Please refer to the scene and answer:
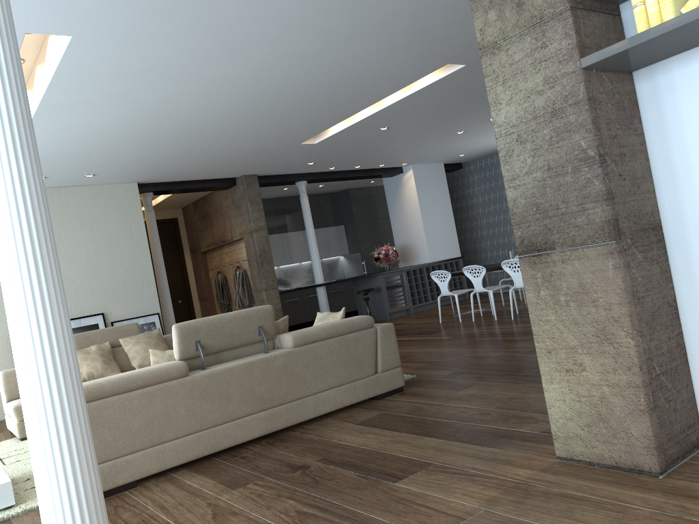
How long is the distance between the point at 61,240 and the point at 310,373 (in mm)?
5512

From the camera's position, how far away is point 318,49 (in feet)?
17.0

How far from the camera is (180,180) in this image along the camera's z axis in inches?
381

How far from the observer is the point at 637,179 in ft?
8.82

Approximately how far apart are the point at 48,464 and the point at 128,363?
5657 mm

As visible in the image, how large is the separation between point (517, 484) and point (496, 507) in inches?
10.0

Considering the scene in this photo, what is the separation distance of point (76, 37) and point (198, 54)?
950mm

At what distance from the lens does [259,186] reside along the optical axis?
36.3 ft

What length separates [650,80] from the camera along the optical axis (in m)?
2.71

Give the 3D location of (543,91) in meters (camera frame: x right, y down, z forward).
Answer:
(0.86, -0.76, 2.70)

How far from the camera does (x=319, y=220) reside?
14.2 m

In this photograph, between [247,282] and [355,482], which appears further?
[247,282]

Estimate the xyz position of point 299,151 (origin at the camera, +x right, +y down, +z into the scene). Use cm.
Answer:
(-76, -167, 914)

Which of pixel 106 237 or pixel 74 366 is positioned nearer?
pixel 74 366

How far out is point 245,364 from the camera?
14.0ft

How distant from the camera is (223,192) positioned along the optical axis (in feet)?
35.8

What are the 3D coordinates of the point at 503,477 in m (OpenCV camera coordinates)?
(0.72, 1.01, 2.84)

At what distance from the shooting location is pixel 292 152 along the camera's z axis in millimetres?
9148

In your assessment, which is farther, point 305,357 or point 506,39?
point 305,357

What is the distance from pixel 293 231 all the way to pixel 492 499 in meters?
11.5

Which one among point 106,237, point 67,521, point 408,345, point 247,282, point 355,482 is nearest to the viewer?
point 67,521

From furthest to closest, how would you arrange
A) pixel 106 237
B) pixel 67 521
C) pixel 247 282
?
pixel 247 282 → pixel 106 237 → pixel 67 521

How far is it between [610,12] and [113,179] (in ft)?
24.6
